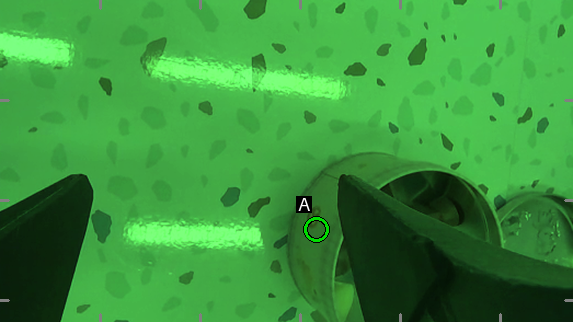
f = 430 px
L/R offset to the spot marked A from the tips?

0.062 m to the right

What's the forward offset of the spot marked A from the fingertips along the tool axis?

0.048 m

